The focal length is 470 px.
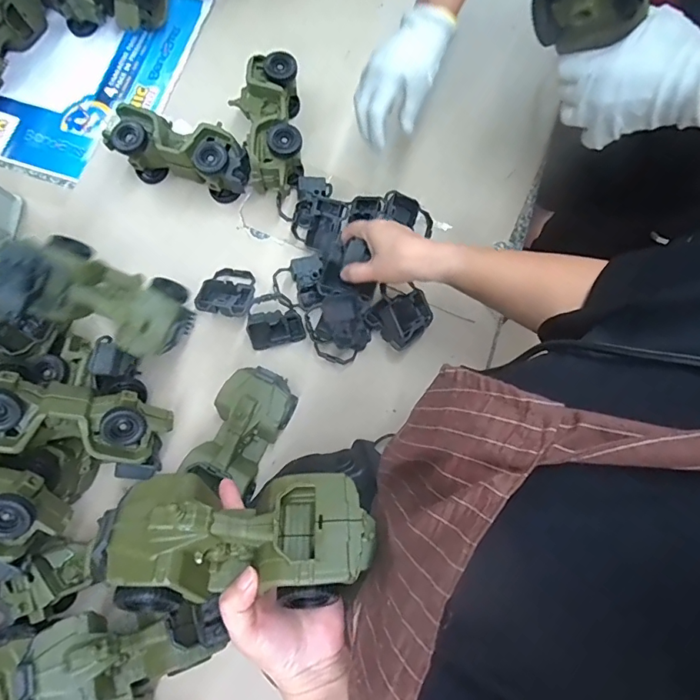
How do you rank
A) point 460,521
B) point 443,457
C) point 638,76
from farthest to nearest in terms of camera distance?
point 638,76
point 443,457
point 460,521

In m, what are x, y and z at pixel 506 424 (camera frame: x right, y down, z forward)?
(0.074, 0.035, 0.222)

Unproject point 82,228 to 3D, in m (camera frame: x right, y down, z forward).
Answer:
(-0.384, -0.174, 0.672)

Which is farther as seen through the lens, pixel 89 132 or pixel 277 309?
pixel 89 132

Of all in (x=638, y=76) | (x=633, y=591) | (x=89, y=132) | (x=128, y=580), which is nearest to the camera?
(x=633, y=591)

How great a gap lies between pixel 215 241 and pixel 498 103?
1.530ft

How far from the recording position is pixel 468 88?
0.711 metres

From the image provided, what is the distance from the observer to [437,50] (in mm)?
526

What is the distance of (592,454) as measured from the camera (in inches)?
7.04

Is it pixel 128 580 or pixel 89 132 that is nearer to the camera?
pixel 128 580

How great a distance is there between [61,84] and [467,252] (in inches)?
28.11

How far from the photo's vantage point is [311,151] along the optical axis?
2.271 feet

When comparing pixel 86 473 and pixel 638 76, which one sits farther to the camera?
pixel 86 473

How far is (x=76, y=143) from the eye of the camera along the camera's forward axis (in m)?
0.705

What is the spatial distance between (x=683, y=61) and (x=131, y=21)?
734 mm

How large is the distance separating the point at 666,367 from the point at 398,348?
408mm

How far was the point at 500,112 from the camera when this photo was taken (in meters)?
0.707

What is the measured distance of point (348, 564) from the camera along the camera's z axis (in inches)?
12.34

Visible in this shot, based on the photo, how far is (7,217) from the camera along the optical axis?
2.134ft

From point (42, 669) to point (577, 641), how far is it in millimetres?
482

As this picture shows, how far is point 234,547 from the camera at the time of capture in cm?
34.0

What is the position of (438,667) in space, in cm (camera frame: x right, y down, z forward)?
(3.5, 12.6, 18.6)

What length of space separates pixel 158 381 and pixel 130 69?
507 mm
